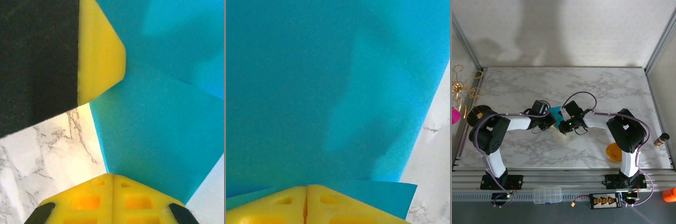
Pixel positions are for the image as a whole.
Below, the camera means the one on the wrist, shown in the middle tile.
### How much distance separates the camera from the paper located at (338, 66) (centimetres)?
8.2

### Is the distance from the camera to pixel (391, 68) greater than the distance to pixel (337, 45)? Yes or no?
yes

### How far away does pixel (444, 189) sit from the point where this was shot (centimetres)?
19.6

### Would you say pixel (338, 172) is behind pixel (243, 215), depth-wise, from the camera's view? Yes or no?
yes

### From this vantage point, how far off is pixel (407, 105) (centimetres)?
11.8

